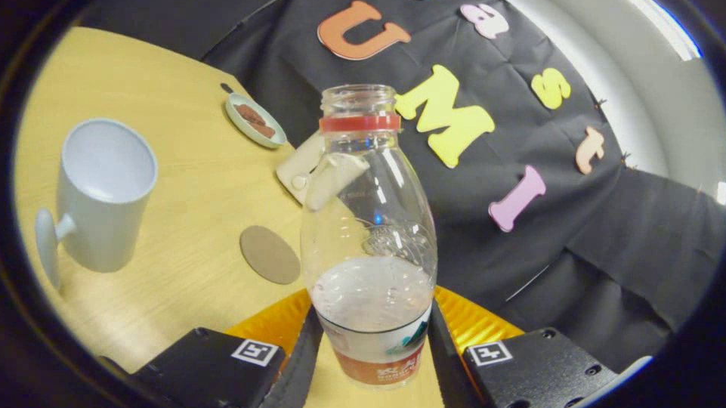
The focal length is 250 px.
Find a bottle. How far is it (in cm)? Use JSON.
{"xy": [369, 245], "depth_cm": 9.1}
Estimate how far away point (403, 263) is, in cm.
9.4
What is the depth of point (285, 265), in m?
0.340
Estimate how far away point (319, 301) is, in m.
0.098
